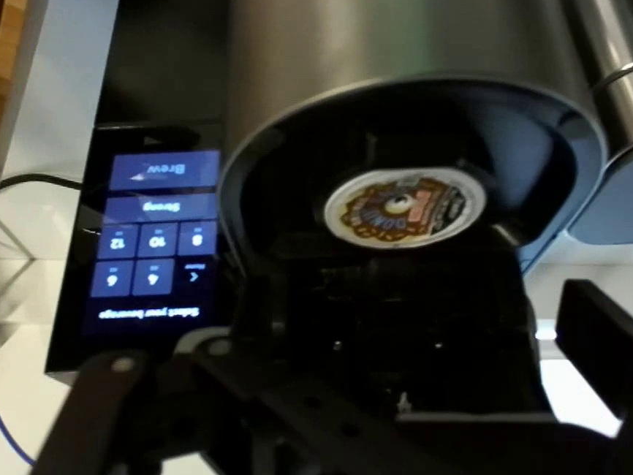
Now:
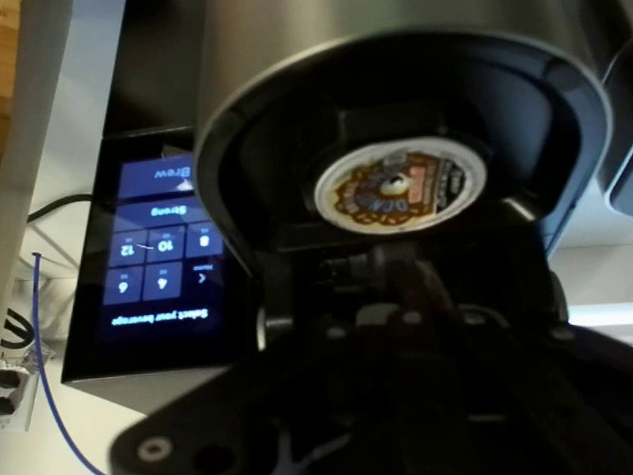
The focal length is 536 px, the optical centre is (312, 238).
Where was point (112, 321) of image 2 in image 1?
[100, 315]
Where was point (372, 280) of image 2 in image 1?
[363, 292]
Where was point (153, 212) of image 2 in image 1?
[146, 207]
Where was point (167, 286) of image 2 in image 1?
[157, 282]
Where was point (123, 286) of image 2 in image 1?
[111, 280]
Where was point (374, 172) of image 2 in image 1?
[385, 190]
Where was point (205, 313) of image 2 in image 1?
[195, 311]
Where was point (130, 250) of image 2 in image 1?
[120, 243]
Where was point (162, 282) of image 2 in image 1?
[153, 278]
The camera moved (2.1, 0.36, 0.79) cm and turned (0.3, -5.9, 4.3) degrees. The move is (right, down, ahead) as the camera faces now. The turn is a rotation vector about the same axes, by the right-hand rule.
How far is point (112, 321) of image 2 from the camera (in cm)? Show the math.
Match in image 1: (100, 315)
Lens distortion: small
With the camera's turn undone = (100, 315) rotated by (-0.3, 5.9, -4.3) degrees = (168, 328)
Shift in x = 168 - 112 = 56 px
Pixels from centre = 168 - 312 = -144 px
Depth = (focal length * move right - pixels from centre * move ahead) / shift = (536 * 2.1 - (-144) * 0.79) / 56 = (1125.6 - (-113.76)) / 56 = 1239.36 / 56 = 22.1 cm
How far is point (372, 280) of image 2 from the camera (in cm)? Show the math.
Match in image 1: (363, 292)
Lens distortion: small
With the camera's turn undone = (363, 292) rotated by (-0.3, 5.9, -4.3) degrees = (424, 290)
Shift in x = 424 - 372 = 52 px
Pixels from centre = 424 - 312 = 112 px
Depth = (focal length * move right - pixels from centre * move ahead) / shift = (536 * 2.1 - 112 * 0.79) / 52 = (1125.6 - 88.48) / 52 = 1037.12 / 52 = 19.9 cm
